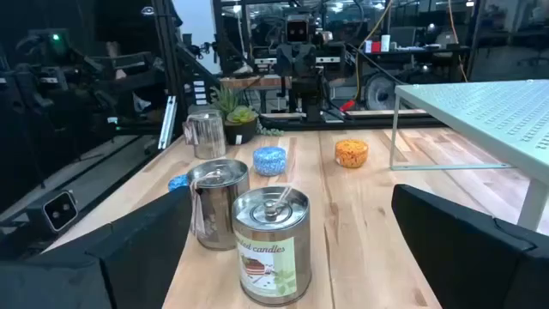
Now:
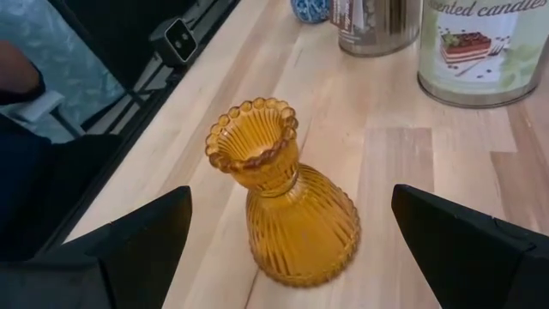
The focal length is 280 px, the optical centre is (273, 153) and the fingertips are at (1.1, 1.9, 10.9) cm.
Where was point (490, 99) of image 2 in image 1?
[275, 301]
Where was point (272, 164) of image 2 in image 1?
out of view
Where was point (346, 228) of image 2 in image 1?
out of view
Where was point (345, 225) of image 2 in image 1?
out of view
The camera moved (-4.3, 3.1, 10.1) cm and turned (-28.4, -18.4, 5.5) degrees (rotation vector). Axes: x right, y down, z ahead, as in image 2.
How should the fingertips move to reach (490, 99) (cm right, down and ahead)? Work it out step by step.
Same point in image 1: (275, 301)
Lens distortion: small
With the camera's turn undone = (275, 301) rotated by (28.4, 18.4, -5.5) degrees = (371, 148)
Parallax in x = 371 - 490 = -119 px
Pixels from centre = 371 - 273 = 98 px
Depth = (focal length · move right - pixels from centre · move ahead) / parallax = (280 · (-4.3) - 98 · 10.1) / (-119) = (-1204 - 989.8) / (-119) = -2193.8 / (-119) = 18.4 cm
Right of the camera ≈ 14.5 cm
Down from the camera ≈ -3.6 cm
From the fingertips = (right, down, depth) - fingertips = (14.5, -3.6, 18.4) - (1.1, 1.9, 10.9) = (13.4, -5.5, 7.5) cm
Between the fingers? no
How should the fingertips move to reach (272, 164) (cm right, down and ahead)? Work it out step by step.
Same point in image 1: out of view, so can't triangulate
Depth by eye ≈ 10.2 cm
Right of the camera = (x - centre x) · depth / focal length = (272 - 273) · 10.2 / 280 = 0.0 cm
Down from the camera = (y - centre y) · depth / focal length = (164 - 153) · 10.2 / 280 = 0.4 cm
From the fingertips = (right, down, depth) - fingertips = (0.0, 0.4, 10.2) - (1.1, 1.9, 10.9) = (-1.1, -1.5, -0.7) cm
Between the fingers? maybe
